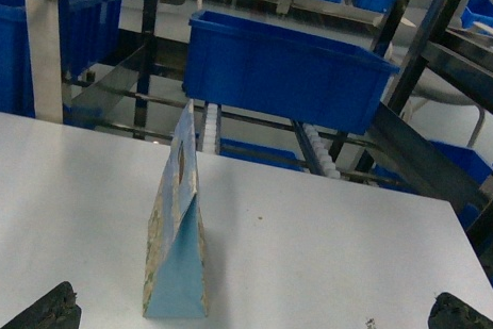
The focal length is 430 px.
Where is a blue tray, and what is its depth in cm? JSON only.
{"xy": [252, 65], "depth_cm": 92.8}
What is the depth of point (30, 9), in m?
0.481
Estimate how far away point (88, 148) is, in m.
0.546
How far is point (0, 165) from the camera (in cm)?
49.6
